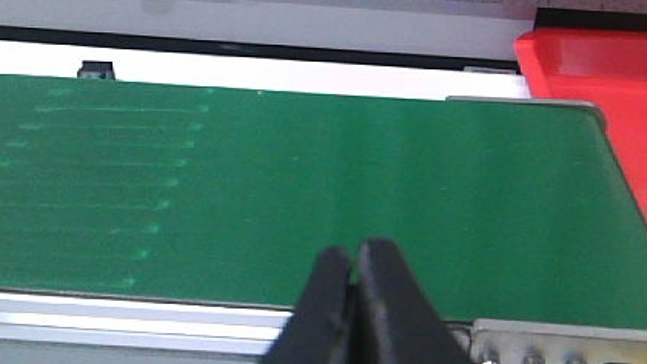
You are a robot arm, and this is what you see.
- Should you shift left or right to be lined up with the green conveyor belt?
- left
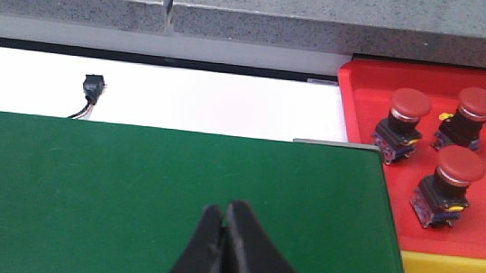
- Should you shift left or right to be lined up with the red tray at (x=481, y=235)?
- right
